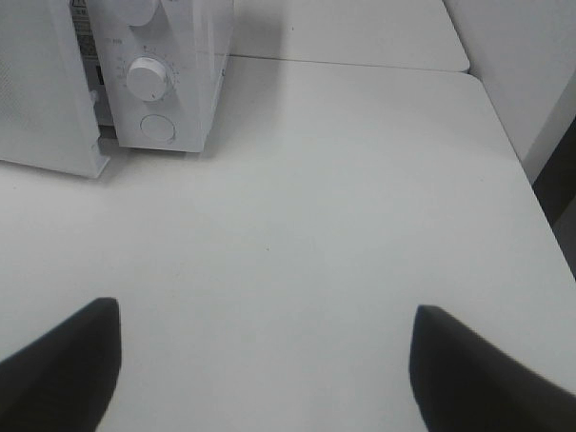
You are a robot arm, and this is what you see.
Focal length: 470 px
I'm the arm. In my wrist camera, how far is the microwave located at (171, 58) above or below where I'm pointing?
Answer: Up by 4.7 centimetres
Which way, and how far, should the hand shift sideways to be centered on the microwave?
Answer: Left by 8.5 centimetres
